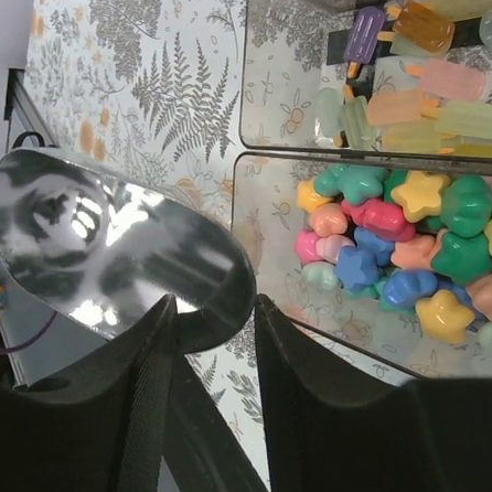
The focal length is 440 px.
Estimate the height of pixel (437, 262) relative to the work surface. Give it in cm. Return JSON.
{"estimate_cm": 3.0}
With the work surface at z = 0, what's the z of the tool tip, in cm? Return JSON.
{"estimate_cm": 12.3}
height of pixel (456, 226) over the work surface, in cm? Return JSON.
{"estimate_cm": 3.5}
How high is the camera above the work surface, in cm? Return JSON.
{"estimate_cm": 21.4}
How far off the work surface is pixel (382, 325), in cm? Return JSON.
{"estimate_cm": 0.0}
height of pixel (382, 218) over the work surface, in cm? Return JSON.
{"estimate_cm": 3.1}
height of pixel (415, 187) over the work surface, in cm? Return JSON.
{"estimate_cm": 3.1}
